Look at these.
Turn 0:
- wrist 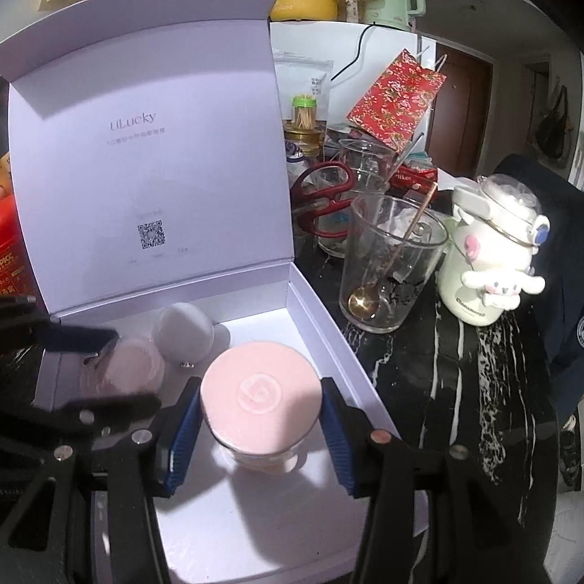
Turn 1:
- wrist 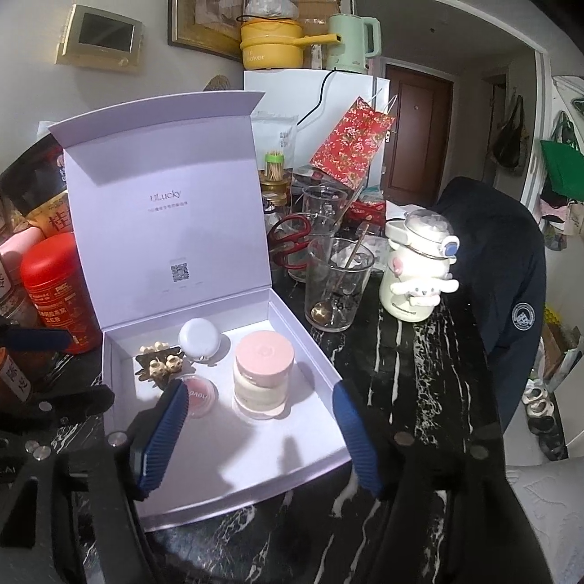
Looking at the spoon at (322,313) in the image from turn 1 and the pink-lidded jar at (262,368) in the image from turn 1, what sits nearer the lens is the pink-lidded jar.
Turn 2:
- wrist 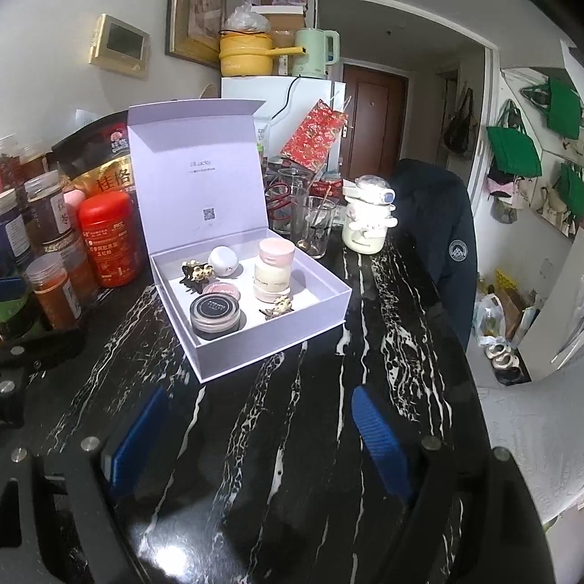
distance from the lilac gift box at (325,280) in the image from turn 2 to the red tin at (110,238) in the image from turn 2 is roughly 34.7 cm
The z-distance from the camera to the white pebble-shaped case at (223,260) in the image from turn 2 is 44.3 cm.
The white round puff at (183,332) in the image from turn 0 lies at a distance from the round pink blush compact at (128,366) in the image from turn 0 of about 6.1 cm.
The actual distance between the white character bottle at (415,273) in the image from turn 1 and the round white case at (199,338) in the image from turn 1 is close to 29.3 cm.
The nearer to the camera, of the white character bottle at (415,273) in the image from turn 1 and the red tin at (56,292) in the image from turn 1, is the red tin.
